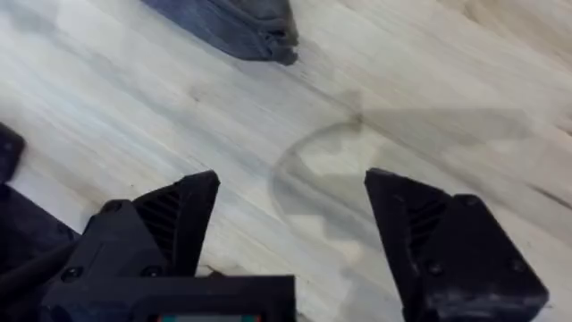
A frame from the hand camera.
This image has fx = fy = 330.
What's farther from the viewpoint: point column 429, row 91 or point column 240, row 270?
point column 240, row 270

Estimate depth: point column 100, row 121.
~40 centimetres

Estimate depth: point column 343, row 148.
~35 centimetres

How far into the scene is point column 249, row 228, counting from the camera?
~39 centimetres

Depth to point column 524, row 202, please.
~33 centimetres

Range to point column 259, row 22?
~30 centimetres

